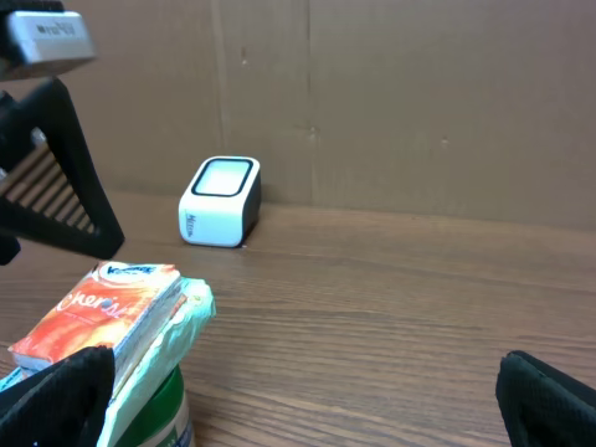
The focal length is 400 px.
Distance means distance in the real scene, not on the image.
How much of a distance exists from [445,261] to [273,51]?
372 millimetres

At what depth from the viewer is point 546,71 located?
0.486 m

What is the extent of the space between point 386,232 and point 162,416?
1.342ft

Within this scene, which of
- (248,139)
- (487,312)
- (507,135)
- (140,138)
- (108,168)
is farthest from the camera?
(108,168)

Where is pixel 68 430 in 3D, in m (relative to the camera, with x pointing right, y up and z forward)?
(-0.047, -0.042, 0.082)

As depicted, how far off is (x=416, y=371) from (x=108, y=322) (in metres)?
0.245

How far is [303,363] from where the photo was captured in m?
0.345

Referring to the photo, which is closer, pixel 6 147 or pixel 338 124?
pixel 6 147

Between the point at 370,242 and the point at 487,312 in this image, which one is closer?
the point at 487,312

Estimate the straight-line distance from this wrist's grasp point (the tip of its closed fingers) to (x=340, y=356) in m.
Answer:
0.271

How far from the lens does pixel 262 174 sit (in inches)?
25.98

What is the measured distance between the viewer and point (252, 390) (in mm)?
321

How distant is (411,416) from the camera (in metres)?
0.293

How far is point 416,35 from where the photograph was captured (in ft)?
1.682

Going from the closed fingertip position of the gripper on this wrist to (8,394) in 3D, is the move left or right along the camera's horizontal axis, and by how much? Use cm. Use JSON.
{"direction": "left", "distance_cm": 5.1}

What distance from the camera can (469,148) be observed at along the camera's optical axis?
0.550m

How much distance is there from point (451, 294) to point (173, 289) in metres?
0.314

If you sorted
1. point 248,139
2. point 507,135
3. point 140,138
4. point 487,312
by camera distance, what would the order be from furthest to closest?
point 140,138 → point 248,139 → point 507,135 → point 487,312

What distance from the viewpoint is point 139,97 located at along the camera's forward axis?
66.6 cm

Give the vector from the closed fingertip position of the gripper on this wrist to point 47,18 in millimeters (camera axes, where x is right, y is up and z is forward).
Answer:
(-125, 135, 103)

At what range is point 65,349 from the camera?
0.184 meters

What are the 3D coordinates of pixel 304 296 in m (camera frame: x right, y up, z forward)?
(0.008, -0.078, 0.433)

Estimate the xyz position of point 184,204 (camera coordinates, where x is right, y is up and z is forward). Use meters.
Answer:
(-0.148, 0.025, 0.529)

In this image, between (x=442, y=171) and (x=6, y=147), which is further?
(x=442, y=171)

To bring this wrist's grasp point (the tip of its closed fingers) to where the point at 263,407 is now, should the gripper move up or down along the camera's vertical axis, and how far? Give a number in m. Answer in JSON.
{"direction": "down", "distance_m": 0.105}

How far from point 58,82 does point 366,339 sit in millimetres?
309
